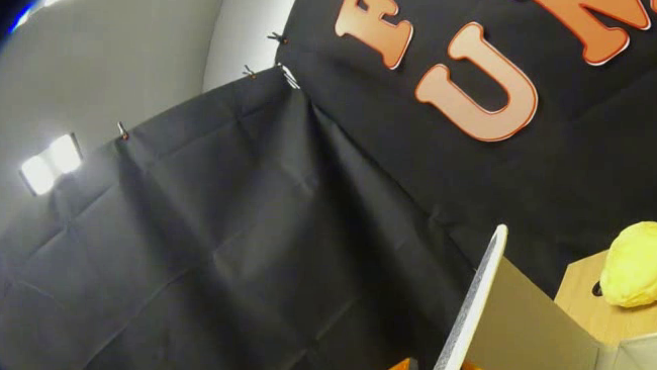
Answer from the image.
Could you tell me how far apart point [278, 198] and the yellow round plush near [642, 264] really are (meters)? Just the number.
0.946
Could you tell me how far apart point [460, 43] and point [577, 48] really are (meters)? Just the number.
0.288
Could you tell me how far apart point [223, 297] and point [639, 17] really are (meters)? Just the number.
1.192
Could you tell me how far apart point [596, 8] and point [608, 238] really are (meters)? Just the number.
0.641
